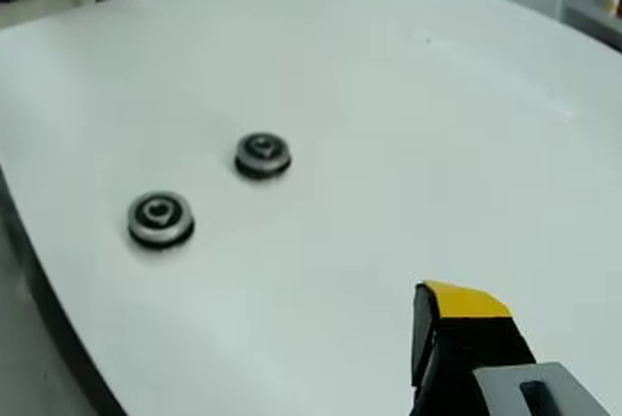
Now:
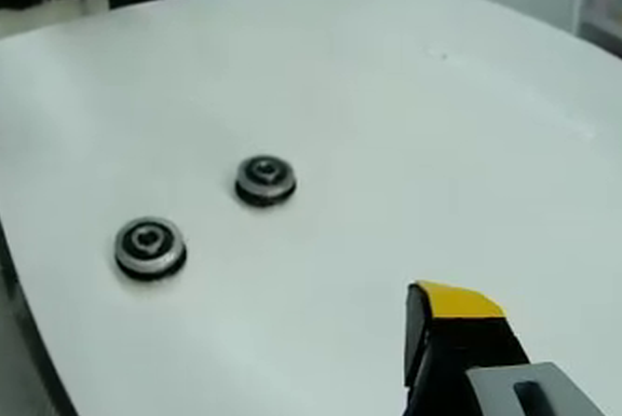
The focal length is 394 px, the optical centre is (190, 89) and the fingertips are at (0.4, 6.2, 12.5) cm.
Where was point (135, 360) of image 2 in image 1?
[151, 324]
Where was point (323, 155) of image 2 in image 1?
[315, 137]
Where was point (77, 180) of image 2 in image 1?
[84, 160]
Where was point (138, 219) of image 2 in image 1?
[149, 193]
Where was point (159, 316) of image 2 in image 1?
[170, 285]
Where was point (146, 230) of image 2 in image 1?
[156, 203]
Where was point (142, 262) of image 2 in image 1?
[153, 232]
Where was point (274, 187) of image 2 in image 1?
[271, 161]
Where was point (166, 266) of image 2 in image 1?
[176, 236]
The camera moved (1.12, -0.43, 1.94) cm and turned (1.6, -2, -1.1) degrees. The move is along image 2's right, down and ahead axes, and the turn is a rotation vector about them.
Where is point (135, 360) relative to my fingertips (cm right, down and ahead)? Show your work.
Same point in image 1: (151, 324)
Lens distortion: too large to triangulate
Estimated depth ≈ 16.9 cm
Right of the camera ≈ -2.9 cm
Down from the camera ≈ 14.1 cm
From the fingertips = (right, down, depth) − fingertips = (-2.9, 14.1, 16.9) − (0.4, 6.2, 12.5) = (-3.3, 7.9, 4.4) cm
Is that point where the fingertips would close? no
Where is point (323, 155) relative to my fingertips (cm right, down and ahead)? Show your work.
Same point in image 1: (315, 137)
Lens distortion: small
Corrected for the turn = (315, 137) rotated by (-1.6, 2, 1.1) degrees = (330, 151)
Shift in x = 330 − 323 = 7 px, too small to triangulate
Estimated depth ≈ 31.6 cm
Right of the camera ≈ 11.2 cm
Down from the camera ≈ 5.5 cm
From the fingertips = (right, down, depth) − fingertips = (11.2, 5.5, 31.6) − (0.4, 6.2, 12.5) = (10.8, -0.7, 19.1) cm
Is that point where the fingertips would close? no
